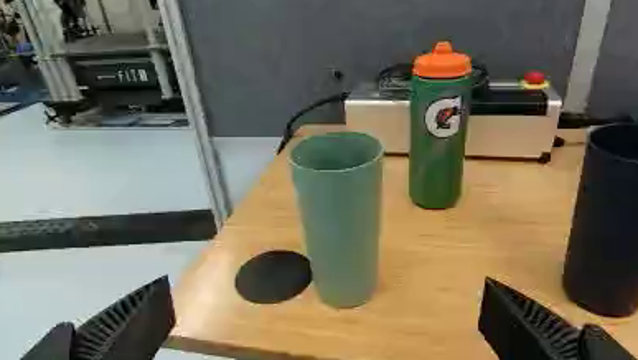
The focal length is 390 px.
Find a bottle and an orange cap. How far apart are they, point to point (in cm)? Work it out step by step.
Bottle: at (439, 106), depth ≈ 47.7 cm
Orange cap: at (442, 61), depth ≈ 46.3 cm
Offset in the image plane ≈ 4.9 cm
Depth offset = 47.7 - 46.3 = 1.4 cm
Straight-line distance = √(offset in the image plane² + depth offset²) = √(4.9² + 1.4²) = 5.1 cm
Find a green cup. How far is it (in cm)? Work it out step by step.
Position in the image: (343, 271)
Opposite edges: (337, 132), (337, 306)
Apparent size = 306 - 132 = 174 px
Physical size ≈ 17.6 cm
Depth = focal length × physical size / apparent size = 390 × 17.6 / 174 = 39.4 cm
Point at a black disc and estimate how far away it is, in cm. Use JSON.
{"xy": [274, 276], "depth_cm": 46.0}
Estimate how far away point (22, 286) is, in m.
1.527
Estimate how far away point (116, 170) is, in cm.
239.0
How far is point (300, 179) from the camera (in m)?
0.340
